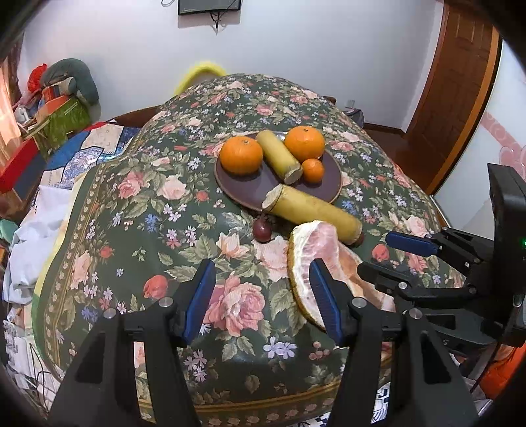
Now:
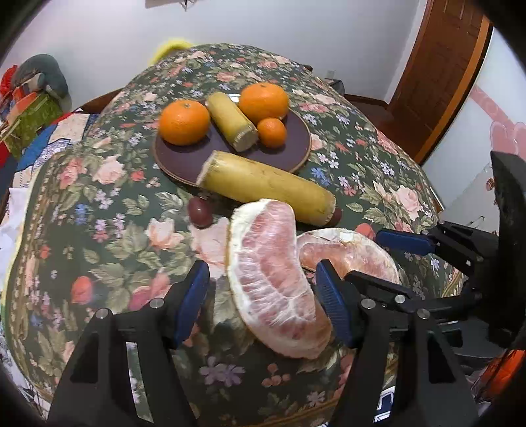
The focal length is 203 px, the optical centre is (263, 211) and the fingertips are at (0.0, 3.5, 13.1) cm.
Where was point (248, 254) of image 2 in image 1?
[308, 257]
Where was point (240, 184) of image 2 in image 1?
[298, 209]
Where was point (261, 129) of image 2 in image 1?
[305, 168]
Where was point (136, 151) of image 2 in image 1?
[198, 175]
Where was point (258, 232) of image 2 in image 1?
[313, 243]
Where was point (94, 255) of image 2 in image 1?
[168, 258]
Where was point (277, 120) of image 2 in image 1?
[317, 160]
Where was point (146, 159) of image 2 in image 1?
[208, 182]
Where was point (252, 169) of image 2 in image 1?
[306, 199]
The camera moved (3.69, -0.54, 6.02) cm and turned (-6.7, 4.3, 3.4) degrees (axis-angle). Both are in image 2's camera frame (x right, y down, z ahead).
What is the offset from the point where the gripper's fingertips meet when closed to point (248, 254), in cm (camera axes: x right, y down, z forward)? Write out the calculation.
Same point in image 1: (308, 257)
Lens distortion: small
With the camera's turn undone = (308, 257) rotated by (6.7, -4.3, -3.4) degrees = (293, 230)
Parallax in x = 293 - 248 = 45 px
Pixels from centre = 293 - 263 = 30 px
Depth = (focal length * move right - pixels from centre * move ahead) / parallax = (203 * 3.69 - 30 * 6.02) / 45 = (749.07 - 180.6) / 45 = 568.47 / 45 = 12.6 cm
Right of the camera = (x - centre x) * depth / focal length = (248 - 263) * 12.6 / 203 = -0.9 cm
Down from the camera = (y - centre y) * depth / focal length = (254 - 211) * 12.6 / 203 = 2.7 cm
From the fingertips = (right, down, depth) - fingertips = (-0.9, 2.7, 12.6) - (0.0, 3.5, 13.1) = (-0.9, -0.8, -0.5) cm
If I closed now, would that point be between the fingertips? yes
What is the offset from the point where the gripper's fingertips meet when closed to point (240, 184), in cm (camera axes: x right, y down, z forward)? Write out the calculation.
Same point in image 1: (298, 209)
Lens distortion: small
With the camera's turn undone = (298, 209) rotated by (6.7, -4.3, -3.4) degrees = (282, 184)
Parallax in x = 282 - 240 = 42 px
Pixels from centre = 282 - 263 = 19 px
Depth = (focal length * move right - pixels from centre * move ahead) / parallax = (203 * 3.69 - 19 * 6.02) / 42 = (749.07 - 114.38) / 42 = 634.69 / 42 = 15.1 cm
Right of the camera = (x - centre x) * depth / focal length = (240 - 263) * 15.1 / 203 = -1.7 cm
Down from the camera = (y - centre y) * depth / focal length = (184 - 211) * 15.1 / 203 = -2.0 cm
From the fingertips = (right, down, depth) - fingertips = (-1.7, -2.0, 15.1) - (0.0, 3.5, 13.1) = (-1.7, -5.5, 2.0) cm
If I closed now, would that point be between the fingertips? no
